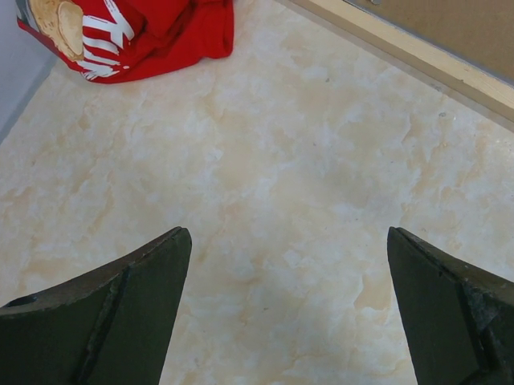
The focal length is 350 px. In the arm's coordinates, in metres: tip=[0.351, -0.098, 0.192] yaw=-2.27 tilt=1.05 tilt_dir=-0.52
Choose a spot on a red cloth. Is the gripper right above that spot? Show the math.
Red cloth: pixel (178, 30)
Going straight down, the gripper lands at: (345, 242)
Error right in the picture ≈ -0.158 m
Error up in the picture ≈ 0.214 m
Picture right, in the arm's axes = (cos(yaw), sin(yaw)) = (cos(-2.27), sin(-2.27)) = (-0.644, -0.765)
Picture up, in the arm's axes = (-sin(yaw), cos(yaw)) = (0.765, -0.644)
Move = error right · picture right + error up · picture up = -0.158 · (-0.644, -0.765) + 0.214 · (0.765, -0.644) = (0.265, -0.017) m
New position = tip + move = (0.351, -0.098) + (0.265, -0.017) = (0.616, -0.115) m
Distance to move = √(0.265² + (-0.017)²) = 0.266 m
Lined up (within 0.02 m)? 0.266 ≥ 0.02, so no
